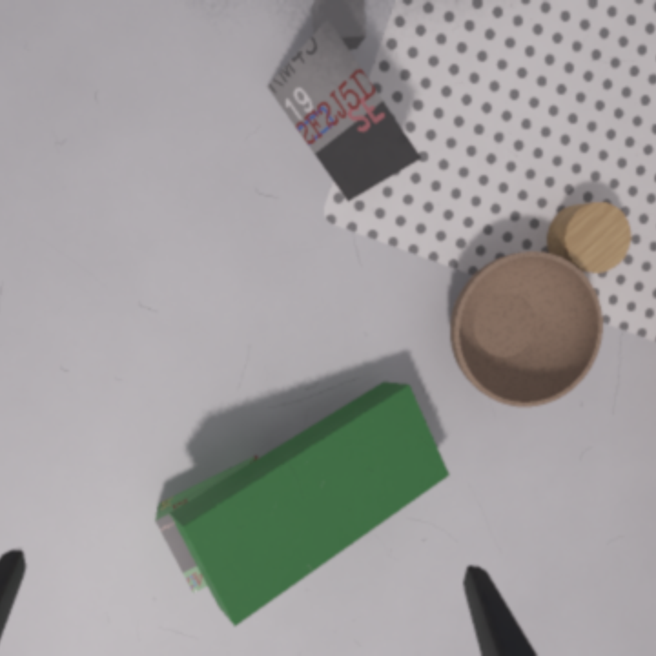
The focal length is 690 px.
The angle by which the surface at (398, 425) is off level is 17 degrees.
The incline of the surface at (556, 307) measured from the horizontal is 41 degrees.
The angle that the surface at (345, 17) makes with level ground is 0 degrees.
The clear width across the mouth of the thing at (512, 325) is 8.6 centimetres.
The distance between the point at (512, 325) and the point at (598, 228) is 7.6 centimetres.
